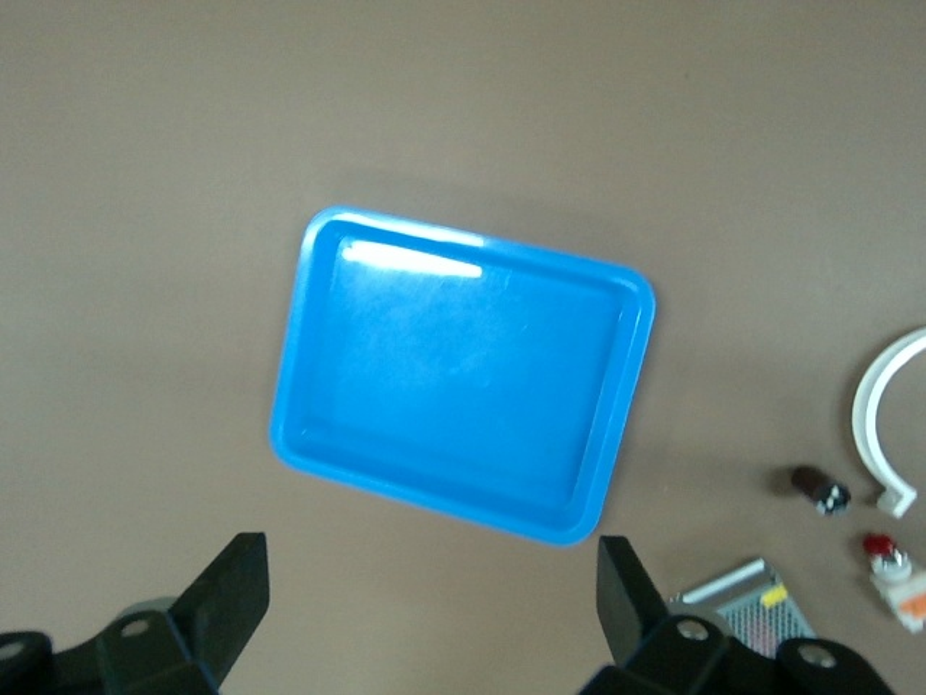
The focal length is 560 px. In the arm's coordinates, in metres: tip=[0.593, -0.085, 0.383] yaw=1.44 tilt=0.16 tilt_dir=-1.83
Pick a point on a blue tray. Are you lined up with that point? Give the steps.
Blue tray: at (460, 365)
Going straight down, the gripper lands at: (519, 389)
Offset right in the image ≈ -0.058 m
Offset up in the image ≈ 0.024 m
Image right, in the arm's axes = (cos(yaw), sin(yaw)) = (cos(1.44), sin(1.44)) = (0.130, 0.991)
Image up, in the arm's axes = (-sin(yaw), cos(yaw)) = (-0.991, 0.130)
Move = offset right * image right + offset up * image up = -0.058 * (0.130, 0.991) + 0.024 * (-0.991, 0.130) = (-0.031, -0.054) m
Target = tip + move = (0.593, -0.085) + (-0.031, -0.054) = (0.562, -0.139) m
Distance to move = sqrt((-0.031)^2 + (-0.054)^2) = 0.062 m
Lined up (within 0.02 m)? 0.062 >= 0.02, so no
